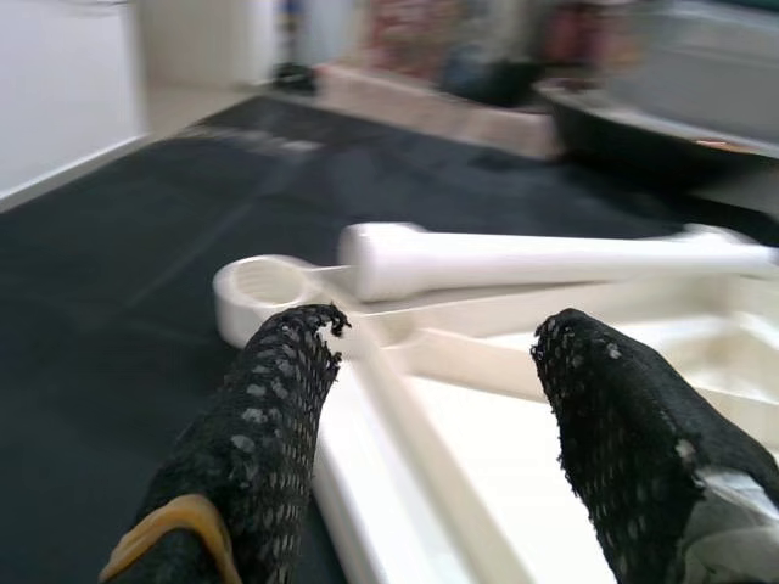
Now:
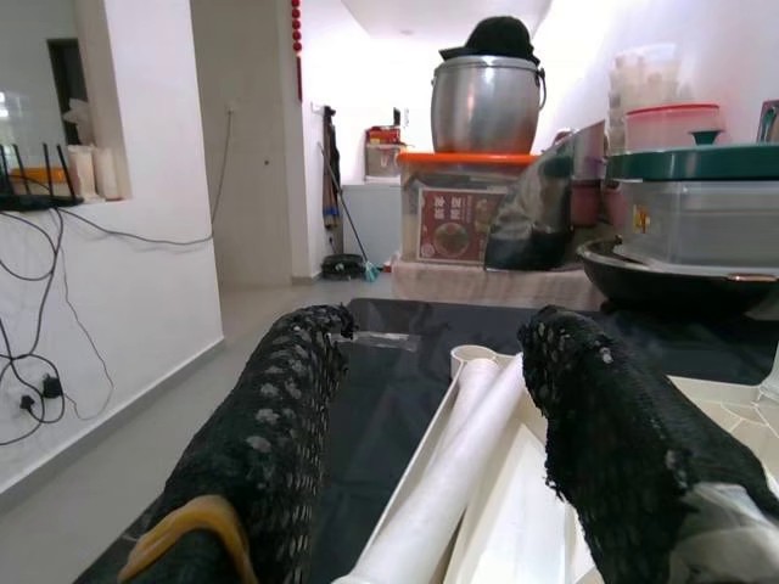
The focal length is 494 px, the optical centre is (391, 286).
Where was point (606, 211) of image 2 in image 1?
[584, 42]
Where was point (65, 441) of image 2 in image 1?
out of view
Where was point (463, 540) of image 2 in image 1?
hidden
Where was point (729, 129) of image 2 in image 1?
out of view
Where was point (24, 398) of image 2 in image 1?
out of view
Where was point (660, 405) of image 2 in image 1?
on the gripper
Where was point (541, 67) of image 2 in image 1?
out of view
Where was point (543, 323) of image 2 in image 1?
on the gripper
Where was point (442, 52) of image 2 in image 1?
out of view
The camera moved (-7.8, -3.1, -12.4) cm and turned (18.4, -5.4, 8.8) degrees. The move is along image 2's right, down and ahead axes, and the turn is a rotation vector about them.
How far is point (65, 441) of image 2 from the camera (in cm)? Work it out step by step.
Same point in image 1: out of view, so can't triangulate
Estimated depth ≈ 139.6 cm
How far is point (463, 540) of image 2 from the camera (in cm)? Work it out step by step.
Same point in image 1: hidden, so can't triangulate
Estimated depth ≈ 30.3 cm
